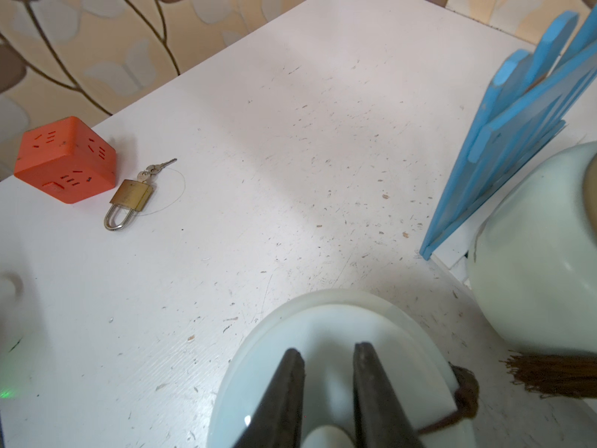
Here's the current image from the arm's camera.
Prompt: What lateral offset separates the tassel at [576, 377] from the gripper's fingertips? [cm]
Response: Right: 12.6 centimetres.

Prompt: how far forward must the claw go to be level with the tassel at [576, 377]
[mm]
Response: 18 millimetres.

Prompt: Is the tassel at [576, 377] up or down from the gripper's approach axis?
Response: Down.

